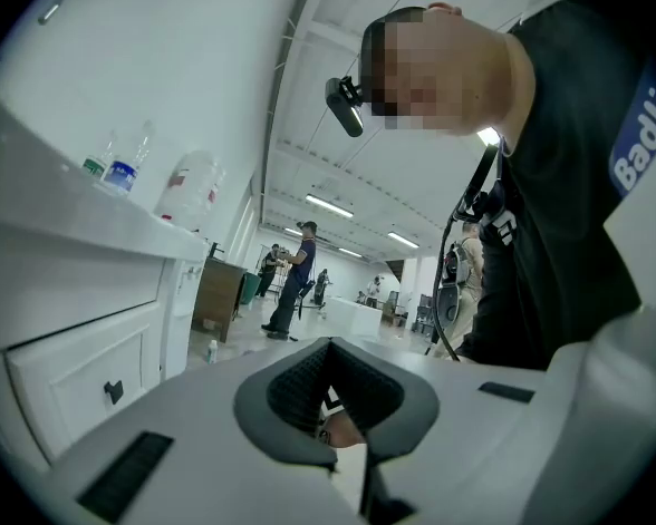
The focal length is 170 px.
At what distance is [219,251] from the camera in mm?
1717

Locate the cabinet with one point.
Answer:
[75,333]

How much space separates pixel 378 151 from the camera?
235.3cm

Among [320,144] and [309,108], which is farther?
[320,144]

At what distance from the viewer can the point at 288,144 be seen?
261.1 cm

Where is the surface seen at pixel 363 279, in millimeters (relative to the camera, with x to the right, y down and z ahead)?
(995, 478, 4688)

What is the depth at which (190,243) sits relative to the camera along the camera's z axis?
666 millimetres

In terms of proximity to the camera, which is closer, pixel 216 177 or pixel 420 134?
pixel 216 177

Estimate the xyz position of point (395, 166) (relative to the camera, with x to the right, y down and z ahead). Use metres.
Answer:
(1.180, -1.680, 2.574)

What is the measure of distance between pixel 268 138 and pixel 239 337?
9.404 feet

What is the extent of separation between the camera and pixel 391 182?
299.2 centimetres

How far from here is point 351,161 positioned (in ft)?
8.971

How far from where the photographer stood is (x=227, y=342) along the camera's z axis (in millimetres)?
1417

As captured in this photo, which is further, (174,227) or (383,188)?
(383,188)

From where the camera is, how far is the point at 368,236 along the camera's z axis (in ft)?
15.731

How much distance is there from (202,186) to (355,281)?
4.275 meters

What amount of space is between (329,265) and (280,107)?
367.5 centimetres

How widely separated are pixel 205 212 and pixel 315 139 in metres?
2.433
